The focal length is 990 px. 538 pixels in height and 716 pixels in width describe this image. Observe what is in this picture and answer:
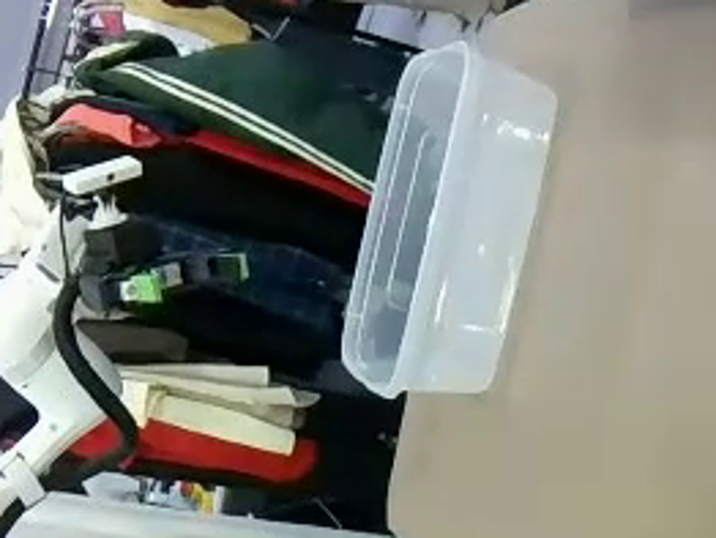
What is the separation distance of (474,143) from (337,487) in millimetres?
1655

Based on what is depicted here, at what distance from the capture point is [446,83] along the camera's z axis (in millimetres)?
944

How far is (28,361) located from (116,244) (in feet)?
0.514

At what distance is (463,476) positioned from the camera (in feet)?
3.008

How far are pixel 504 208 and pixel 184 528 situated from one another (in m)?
1.699

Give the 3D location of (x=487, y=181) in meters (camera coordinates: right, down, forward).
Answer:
(0.111, -0.077, 0.848)

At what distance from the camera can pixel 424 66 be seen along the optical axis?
0.950 metres

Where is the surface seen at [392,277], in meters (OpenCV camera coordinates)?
(0.035, 0.008, 1.015)

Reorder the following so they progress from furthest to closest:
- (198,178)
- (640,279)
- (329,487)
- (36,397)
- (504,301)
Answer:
(329,487)
(198,178)
(36,397)
(504,301)
(640,279)

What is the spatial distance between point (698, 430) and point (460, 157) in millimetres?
345

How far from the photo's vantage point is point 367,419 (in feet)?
7.601

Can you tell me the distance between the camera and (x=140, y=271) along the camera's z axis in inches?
35.61

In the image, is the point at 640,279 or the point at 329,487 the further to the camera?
the point at 329,487

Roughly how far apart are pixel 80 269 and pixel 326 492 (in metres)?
1.537

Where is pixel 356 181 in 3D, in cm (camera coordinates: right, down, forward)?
(-0.4, -17.6, 196.9)

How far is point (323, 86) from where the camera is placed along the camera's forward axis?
6.552 ft

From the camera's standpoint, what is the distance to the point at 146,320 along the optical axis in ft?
6.749

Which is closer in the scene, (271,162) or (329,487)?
(271,162)

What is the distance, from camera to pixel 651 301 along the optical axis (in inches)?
26.16

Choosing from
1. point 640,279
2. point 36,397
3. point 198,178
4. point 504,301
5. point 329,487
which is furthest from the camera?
point 329,487

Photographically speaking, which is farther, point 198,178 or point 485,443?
point 198,178

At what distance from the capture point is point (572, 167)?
83.1cm

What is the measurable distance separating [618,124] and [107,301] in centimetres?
48.0
